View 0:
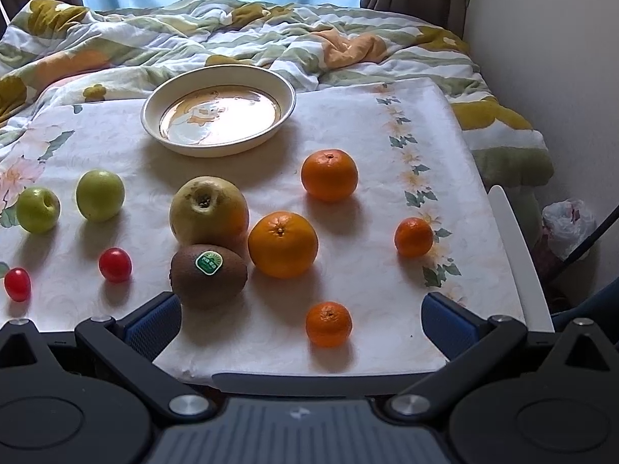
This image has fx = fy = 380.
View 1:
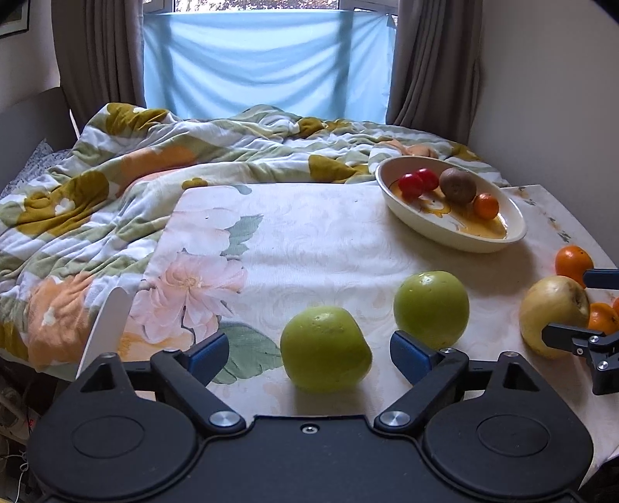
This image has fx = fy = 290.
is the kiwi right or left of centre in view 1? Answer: right
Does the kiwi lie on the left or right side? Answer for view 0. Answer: left
